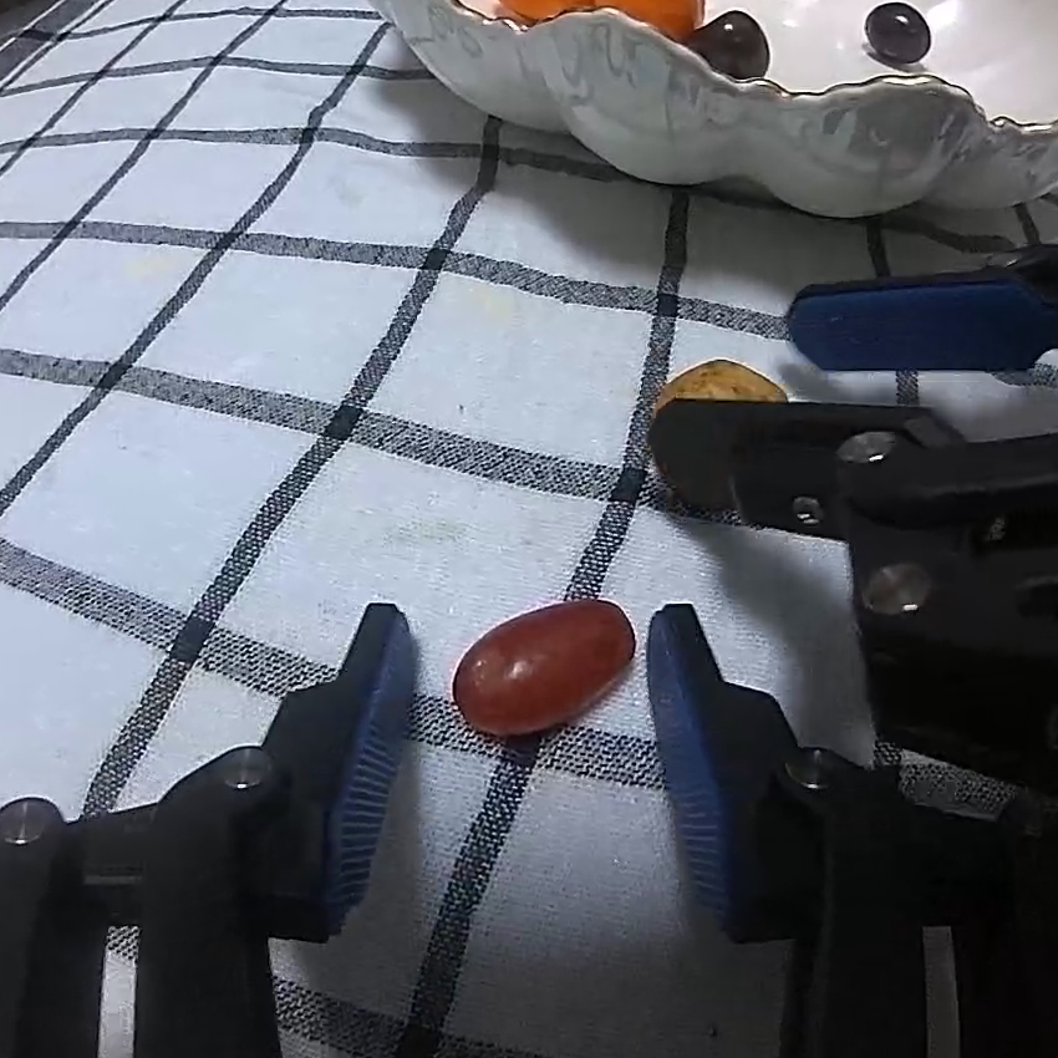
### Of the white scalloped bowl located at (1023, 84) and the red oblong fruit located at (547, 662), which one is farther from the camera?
The white scalloped bowl is further.

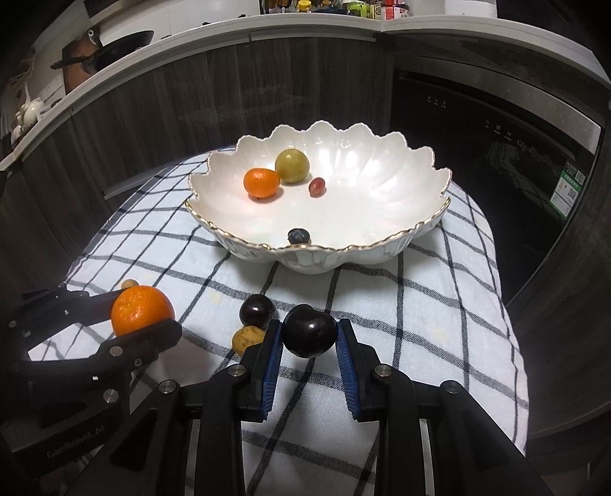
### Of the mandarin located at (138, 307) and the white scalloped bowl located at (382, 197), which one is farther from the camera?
The white scalloped bowl is further.

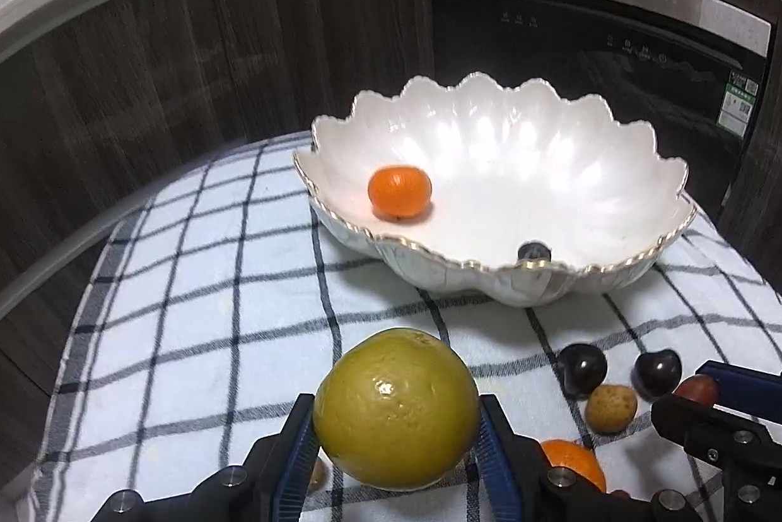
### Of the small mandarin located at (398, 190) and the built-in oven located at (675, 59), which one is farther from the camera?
The built-in oven is further.

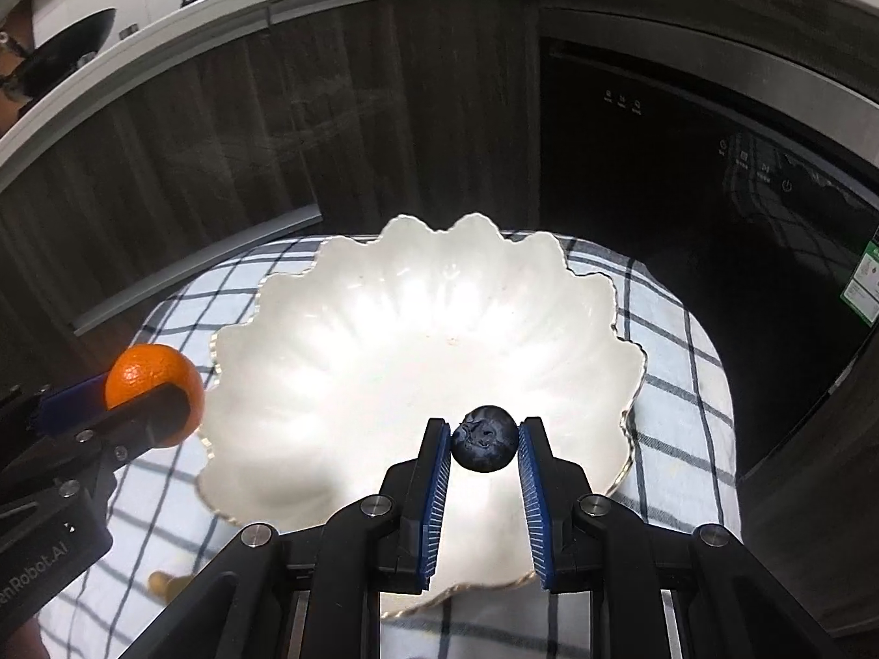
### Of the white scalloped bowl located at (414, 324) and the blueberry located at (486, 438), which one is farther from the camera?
The white scalloped bowl is further.

